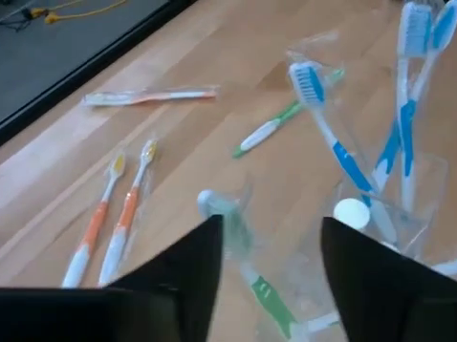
Query: What's the distance between the gripper's fingertips and the green toothbrush at x=264, y=132? Roughly is fine.
Result: 28 centimeters
